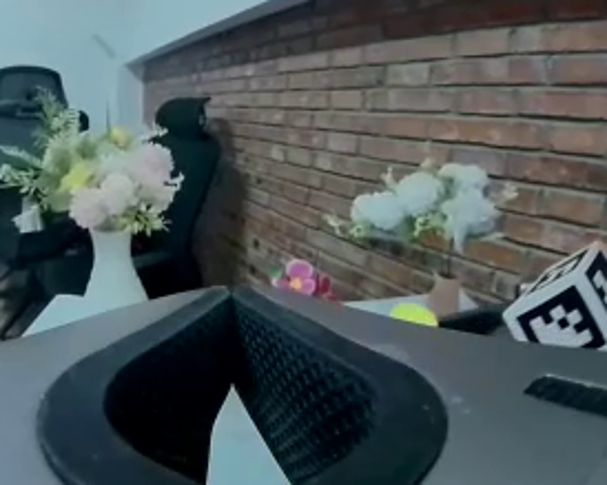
Checking: how far is the spot at pixel (464, 198) from my camera right now, in centimetres? Digits only. 42.2
Given 4 centimeters, is the spot at pixel (65, 353) nearer the camera than that? (yes/no) no
What's the camera depth reading for the spot at pixel (129, 353), in centimetres? Digits only. 7.6
Which one's nearer, the spot at pixel (472, 147) or the spot at pixel (83, 23)? spot at pixel (472, 147)
If I'm looking through this camera, how far away is the spot at pixel (395, 60), in centimetres? Digits only. 72.5
depth from camera for the spot at pixel (34, 34)
Give it in centimetres. Digits only. 149.9
